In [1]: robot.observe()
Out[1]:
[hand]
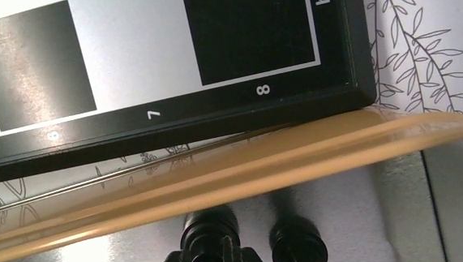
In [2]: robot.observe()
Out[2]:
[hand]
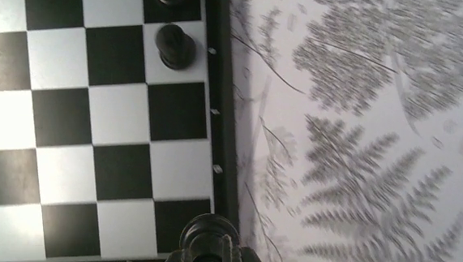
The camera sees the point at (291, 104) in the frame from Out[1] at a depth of 9.9 cm.
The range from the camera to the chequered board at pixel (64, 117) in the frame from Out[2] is 18.3 cm.
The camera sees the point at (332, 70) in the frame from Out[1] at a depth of 9.7 cm.
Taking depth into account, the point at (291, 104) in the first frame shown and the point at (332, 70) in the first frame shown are 1.4 cm apart.
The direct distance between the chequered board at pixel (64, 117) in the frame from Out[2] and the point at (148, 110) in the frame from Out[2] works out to 4.6 cm.
